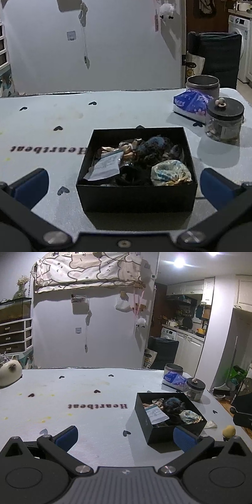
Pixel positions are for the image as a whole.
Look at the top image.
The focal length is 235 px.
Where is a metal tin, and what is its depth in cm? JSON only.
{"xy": [202, 84], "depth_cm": 75.6}
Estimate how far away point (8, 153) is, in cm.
56.1
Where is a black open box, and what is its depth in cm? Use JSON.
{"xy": [137, 197], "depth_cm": 36.1}
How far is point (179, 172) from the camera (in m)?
0.380
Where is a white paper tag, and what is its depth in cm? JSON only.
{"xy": [105, 166], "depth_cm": 42.7}
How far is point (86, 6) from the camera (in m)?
1.283
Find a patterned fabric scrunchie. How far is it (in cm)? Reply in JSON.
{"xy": [169, 171], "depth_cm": 38.7}
